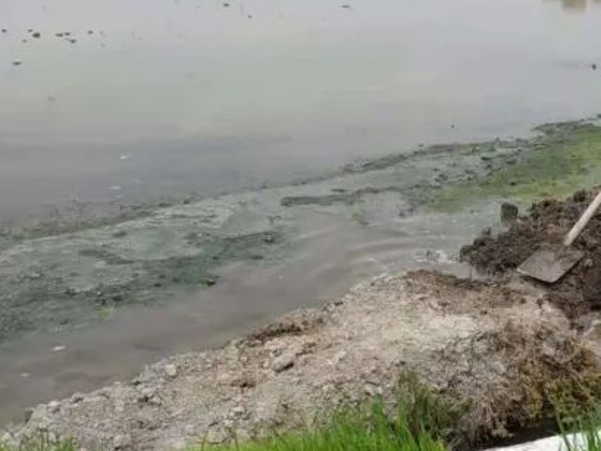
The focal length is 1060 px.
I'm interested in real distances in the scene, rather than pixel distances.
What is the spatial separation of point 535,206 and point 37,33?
8.62 m

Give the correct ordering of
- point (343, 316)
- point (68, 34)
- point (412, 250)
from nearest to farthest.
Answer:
point (343, 316)
point (412, 250)
point (68, 34)

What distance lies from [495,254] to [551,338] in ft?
3.78

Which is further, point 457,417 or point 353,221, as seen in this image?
point 353,221

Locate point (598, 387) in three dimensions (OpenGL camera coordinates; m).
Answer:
(1.20, -0.66, -4.14)

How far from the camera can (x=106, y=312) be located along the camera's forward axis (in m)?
5.43

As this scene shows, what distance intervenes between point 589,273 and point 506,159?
8.77ft

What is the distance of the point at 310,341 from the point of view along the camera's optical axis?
427 cm

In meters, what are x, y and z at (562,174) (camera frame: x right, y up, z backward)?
(1.77, 0.35, -7.01)

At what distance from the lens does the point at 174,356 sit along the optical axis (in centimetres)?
484

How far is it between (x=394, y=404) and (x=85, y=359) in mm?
1759

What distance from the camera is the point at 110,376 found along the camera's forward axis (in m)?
4.80

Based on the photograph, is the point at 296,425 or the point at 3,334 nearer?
the point at 296,425

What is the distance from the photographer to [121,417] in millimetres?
3971

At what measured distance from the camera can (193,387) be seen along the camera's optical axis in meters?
4.12

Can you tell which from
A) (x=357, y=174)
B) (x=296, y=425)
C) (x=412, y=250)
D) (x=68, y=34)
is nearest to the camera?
(x=296, y=425)

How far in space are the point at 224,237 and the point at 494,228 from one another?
1572 mm

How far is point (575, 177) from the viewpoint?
22.7ft

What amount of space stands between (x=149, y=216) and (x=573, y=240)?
8.97ft

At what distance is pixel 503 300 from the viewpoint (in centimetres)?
457

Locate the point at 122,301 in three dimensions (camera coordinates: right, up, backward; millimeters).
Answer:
(-872, -387, -5519)

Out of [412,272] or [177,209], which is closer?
[412,272]

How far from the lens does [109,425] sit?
3925mm
